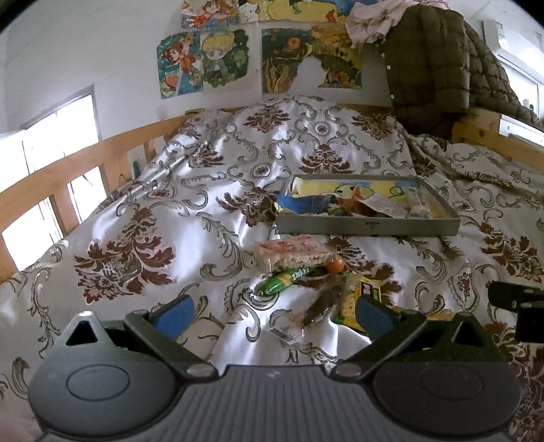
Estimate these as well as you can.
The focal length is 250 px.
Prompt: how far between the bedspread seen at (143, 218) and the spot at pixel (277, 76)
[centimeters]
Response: 110.4 cm

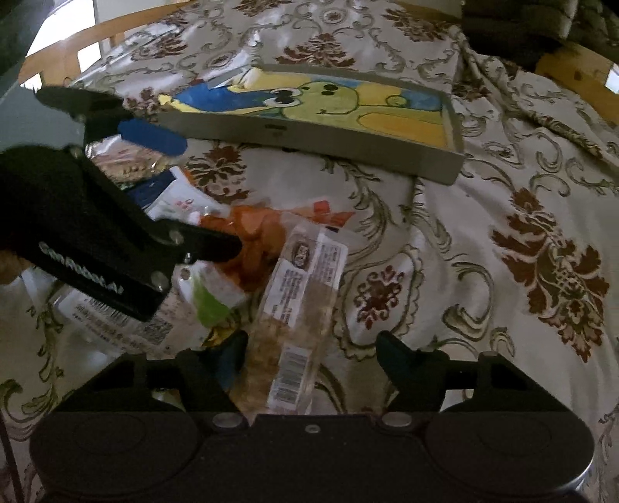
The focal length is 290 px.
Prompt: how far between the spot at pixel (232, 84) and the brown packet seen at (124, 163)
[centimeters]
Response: 28.2 cm

